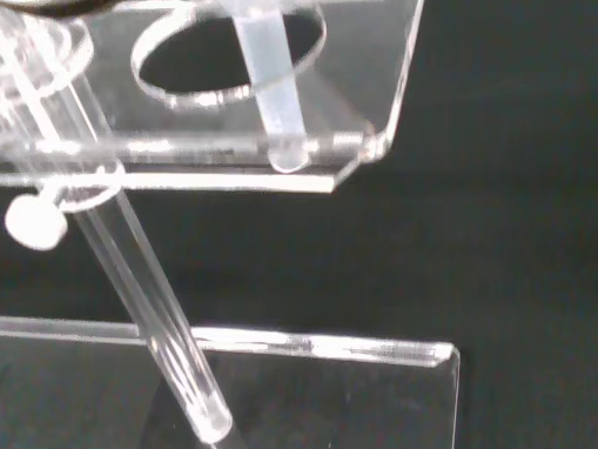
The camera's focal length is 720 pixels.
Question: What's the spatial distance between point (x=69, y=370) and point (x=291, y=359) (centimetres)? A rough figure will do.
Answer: About 11 centimetres.

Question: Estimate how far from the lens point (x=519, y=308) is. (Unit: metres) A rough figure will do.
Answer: About 0.33 metres.

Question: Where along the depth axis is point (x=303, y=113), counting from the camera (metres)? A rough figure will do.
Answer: About 0.14 metres.

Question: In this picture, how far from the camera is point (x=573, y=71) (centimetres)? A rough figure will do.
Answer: About 44 centimetres.

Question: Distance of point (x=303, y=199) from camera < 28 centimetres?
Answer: No.

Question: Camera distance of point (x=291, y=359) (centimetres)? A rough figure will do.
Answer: About 33 centimetres.

